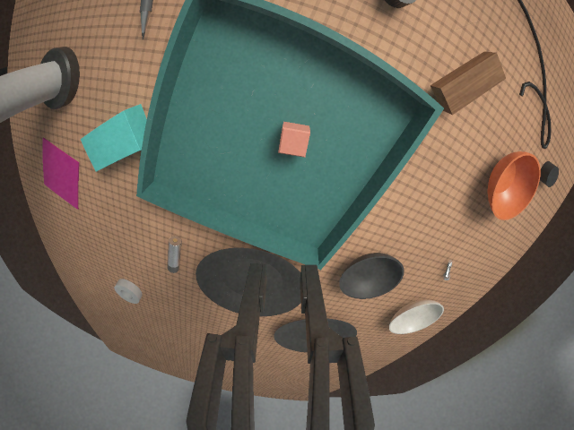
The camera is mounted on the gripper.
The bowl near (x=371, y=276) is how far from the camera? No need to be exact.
365 millimetres
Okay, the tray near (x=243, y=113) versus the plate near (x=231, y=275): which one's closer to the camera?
the tray
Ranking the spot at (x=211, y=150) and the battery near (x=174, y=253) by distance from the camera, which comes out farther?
the battery near (x=174, y=253)
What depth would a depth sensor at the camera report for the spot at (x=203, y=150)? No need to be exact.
253 millimetres
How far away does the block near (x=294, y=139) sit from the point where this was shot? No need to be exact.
217 millimetres
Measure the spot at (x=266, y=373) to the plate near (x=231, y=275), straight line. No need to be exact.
562 millimetres
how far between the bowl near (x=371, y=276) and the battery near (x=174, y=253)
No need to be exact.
315 millimetres
